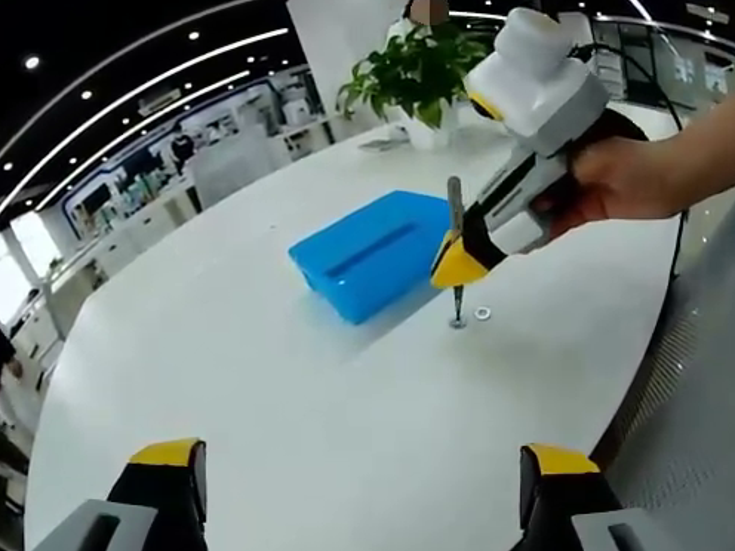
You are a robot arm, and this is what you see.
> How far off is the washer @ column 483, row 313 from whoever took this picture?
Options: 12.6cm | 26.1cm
26.1cm
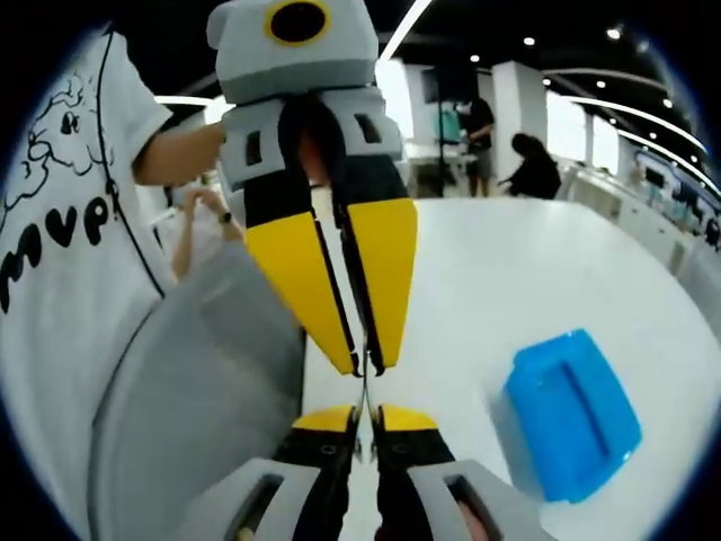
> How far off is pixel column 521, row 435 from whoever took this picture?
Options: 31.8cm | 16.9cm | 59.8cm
16.9cm
